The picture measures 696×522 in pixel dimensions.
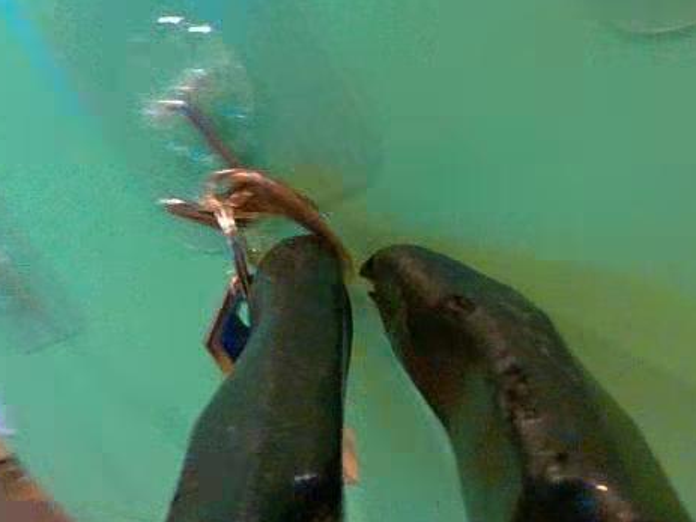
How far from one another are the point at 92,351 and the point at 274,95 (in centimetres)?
8.5

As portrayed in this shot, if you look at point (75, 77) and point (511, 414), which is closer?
point (511, 414)

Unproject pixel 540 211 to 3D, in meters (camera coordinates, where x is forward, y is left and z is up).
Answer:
(0.087, -0.027, 0.007)

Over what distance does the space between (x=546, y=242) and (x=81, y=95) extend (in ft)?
0.278

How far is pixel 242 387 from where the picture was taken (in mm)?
67

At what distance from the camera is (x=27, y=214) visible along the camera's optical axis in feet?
0.435

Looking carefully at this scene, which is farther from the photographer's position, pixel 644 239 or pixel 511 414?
pixel 644 239

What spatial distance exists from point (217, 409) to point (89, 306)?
8.7cm

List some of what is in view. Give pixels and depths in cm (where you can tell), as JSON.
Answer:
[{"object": "blue tag", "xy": [226, 328], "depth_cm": 11.7}, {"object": "key ring", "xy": [256, 194]}]

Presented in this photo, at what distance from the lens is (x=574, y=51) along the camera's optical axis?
74 millimetres

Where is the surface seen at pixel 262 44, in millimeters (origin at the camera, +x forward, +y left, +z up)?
(95, 14, 35)

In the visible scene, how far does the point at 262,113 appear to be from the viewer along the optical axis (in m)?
0.101

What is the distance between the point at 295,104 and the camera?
0.096 m

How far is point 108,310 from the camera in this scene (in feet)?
0.467

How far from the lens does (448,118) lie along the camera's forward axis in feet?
0.286

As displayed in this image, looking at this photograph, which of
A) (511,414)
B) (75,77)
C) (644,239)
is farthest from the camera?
(75,77)

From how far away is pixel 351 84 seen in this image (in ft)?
0.297

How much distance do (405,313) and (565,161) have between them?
3.1cm
